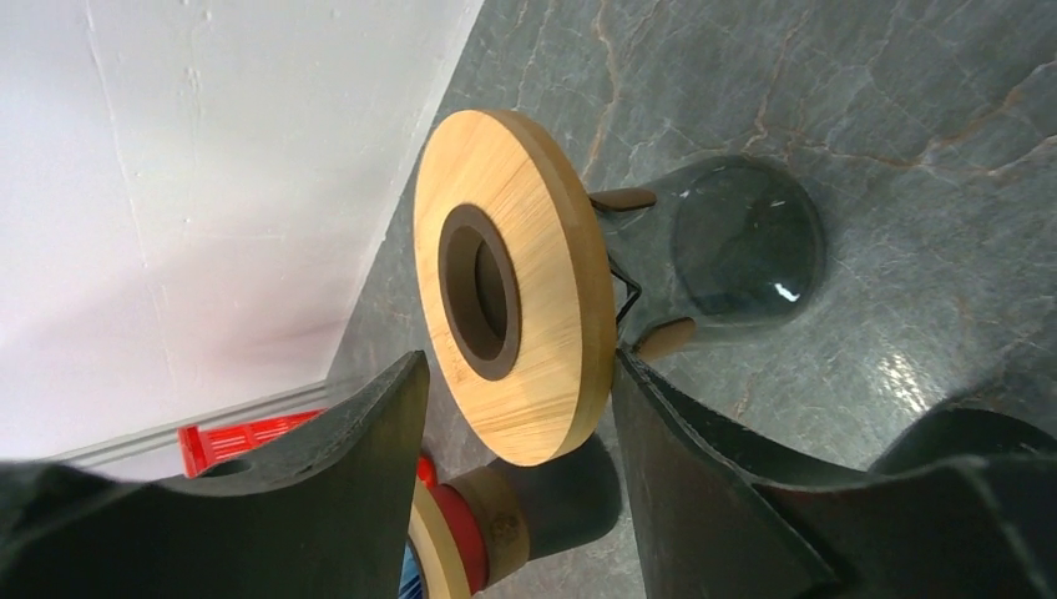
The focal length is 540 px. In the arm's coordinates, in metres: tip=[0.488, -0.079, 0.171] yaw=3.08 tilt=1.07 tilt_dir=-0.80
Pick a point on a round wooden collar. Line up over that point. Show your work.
Round wooden collar: at (515, 287)
Going straight down, the gripper lands at: (645, 328)
Offset right in the picture ≈ -0.013 m
Offset up in the picture ≈ 0.018 m
Picture right, in the arm's axes = (cos(yaw), sin(yaw)) = (cos(3.08), sin(3.08)) = (-0.998, 0.062)
Picture up, in the arm's axes = (-sin(yaw), cos(yaw)) = (-0.062, -0.998)
Move = offset right × picture right + offset up × picture up = -0.013 × (-0.998, 0.062) + 0.018 × (-0.062, -0.998) = (0.012, -0.019) m
New position = tip + move = (0.488, -0.079) + (0.012, -0.019) = (0.500, -0.098) m
Length of the move = √(0.012² + (-0.019)²) = 0.022 m
Lined up to begin with (within 0.02 m)? 0.022 ≥ 0.02, so no
